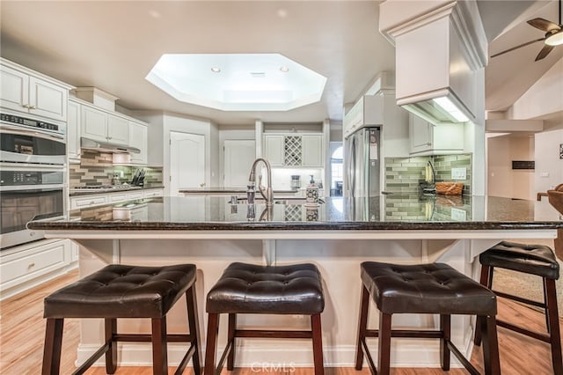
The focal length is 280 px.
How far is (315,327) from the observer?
1118 mm

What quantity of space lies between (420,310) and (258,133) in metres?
5.65

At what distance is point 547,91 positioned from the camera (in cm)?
567

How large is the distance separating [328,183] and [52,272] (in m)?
5.05

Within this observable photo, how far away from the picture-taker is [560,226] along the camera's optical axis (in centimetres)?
114

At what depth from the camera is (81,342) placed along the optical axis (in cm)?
159

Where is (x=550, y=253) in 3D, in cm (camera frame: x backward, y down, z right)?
(-161, 38, 154)

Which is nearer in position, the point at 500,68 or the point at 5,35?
the point at 5,35

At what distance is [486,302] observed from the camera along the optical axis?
1052mm

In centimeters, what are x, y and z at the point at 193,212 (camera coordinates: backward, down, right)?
(-146, 13, -46)

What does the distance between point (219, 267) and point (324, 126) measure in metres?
5.25

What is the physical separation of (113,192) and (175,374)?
3379 mm

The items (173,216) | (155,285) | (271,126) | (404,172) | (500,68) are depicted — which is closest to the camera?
(155,285)

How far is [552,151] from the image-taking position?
6199 millimetres

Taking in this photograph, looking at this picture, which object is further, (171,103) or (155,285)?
(171,103)

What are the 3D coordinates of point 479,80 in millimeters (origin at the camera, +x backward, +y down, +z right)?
(-2617, -997, 1850)

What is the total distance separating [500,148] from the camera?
328 inches

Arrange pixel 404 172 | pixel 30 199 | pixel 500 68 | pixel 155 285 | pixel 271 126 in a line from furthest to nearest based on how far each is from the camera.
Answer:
pixel 271 126, pixel 500 68, pixel 404 172, pixel 30 199, pixel 155 285

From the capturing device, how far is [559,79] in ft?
17.5

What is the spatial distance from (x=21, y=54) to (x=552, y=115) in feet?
29.4

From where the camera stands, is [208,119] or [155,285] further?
[208,119]

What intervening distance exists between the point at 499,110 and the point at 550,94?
1982 mm

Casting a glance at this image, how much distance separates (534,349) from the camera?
1.79 m
